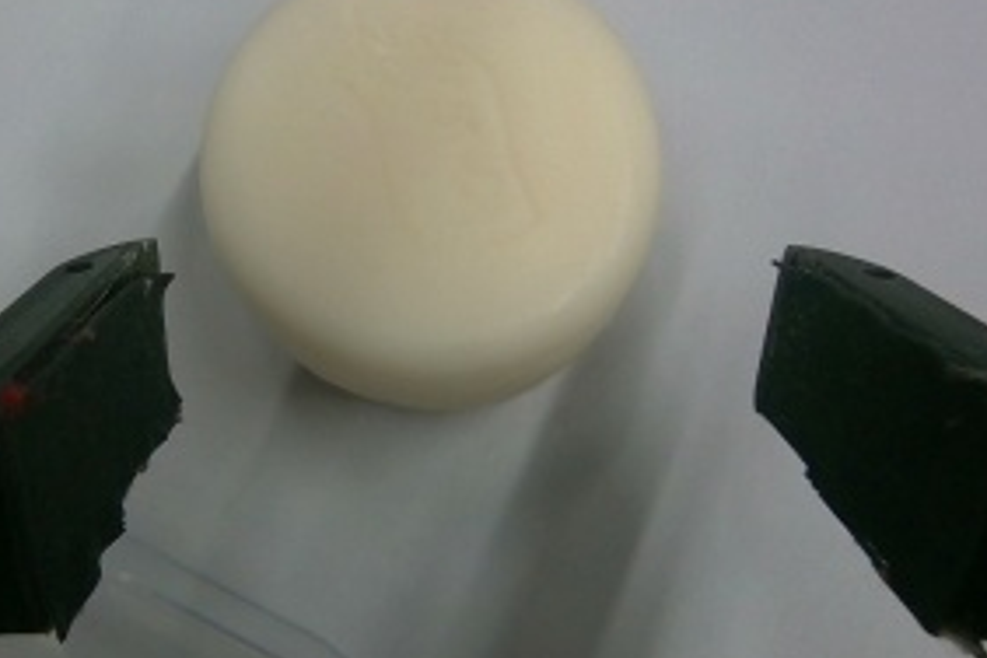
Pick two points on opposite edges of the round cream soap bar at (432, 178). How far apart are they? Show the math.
Real span: about 6.1 cm
Edges: (257, 305), (618, 45)
Apparent span = sqrt((618 - 257)^2 + (305 - 45)^2) = 445 px
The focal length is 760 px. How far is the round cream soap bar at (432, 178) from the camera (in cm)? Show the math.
Depth = focal length * real span / apparent span = 760 * 6.1 / 445 = 10.4 cm
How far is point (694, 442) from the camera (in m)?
0.13
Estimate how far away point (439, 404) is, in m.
0.10
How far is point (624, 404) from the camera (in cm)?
12.8
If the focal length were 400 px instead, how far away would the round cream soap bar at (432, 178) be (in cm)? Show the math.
Depth = focal length * real span / apparent span = 400 * 6.1 / 445 = 5.5 cm
